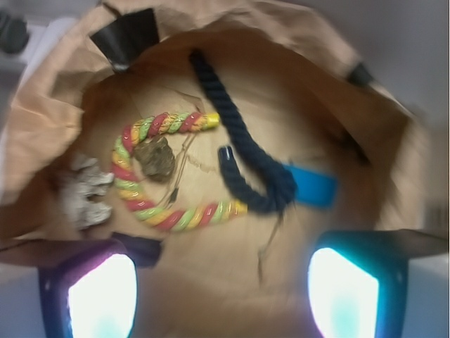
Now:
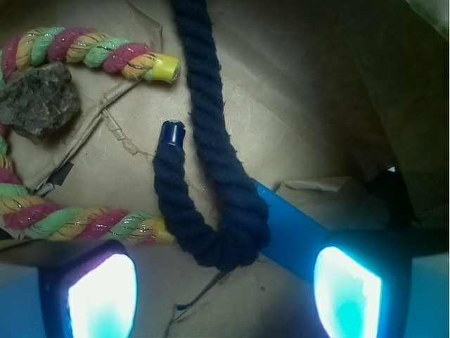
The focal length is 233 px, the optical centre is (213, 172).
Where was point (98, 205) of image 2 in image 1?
[198, 205]
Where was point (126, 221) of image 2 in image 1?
[220, 207]
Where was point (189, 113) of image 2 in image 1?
[229, 138]
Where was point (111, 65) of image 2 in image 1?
[184, 128]
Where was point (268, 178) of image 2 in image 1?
[284, 159]
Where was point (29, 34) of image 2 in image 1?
[134, 126]
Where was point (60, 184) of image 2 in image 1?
[175, 200]
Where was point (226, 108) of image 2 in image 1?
[247, 129]
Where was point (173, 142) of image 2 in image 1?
[228, 157]
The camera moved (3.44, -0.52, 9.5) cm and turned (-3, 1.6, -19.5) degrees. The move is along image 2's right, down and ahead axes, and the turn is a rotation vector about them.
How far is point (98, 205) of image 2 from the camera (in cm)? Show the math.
Match in image 1: (198, 205)
Lens distortion: small
Without the rotation = (198, 205) rotated by (3, -1.6, 19.5) degrees = (184, 185)
Parallax in x = 184 - 98 = 86 px
Pixels from centre = 184 - 213 = -29 px
Depth = (focal length × move right - pixels from centre × move ahead) / parallax = (233 × 3.44 - (-29) × 9.5) / 86 = (801.52 - (-275.5)) / 86 = 1077.02 / 86 = 12.5 cm
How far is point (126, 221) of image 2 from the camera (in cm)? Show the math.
Match in image 1: (220, 207)
Lens distortion: small
Without the rotation = (220, 207) rotated by (3, -1.6, 19.5) degrees = (204, 194)
Parallax in x = 204 - 126 = 78 px
Pixels from centre = 204 - 213 = -9 px
Depth = (focal length × move right - pixels from centre × move ahead) / parallax = (233 × 3.44 - (-9) × 9.5) / 78 = (801.52 - (-85.5)) / 78 = 887.02 / 78 = 11.4 cm
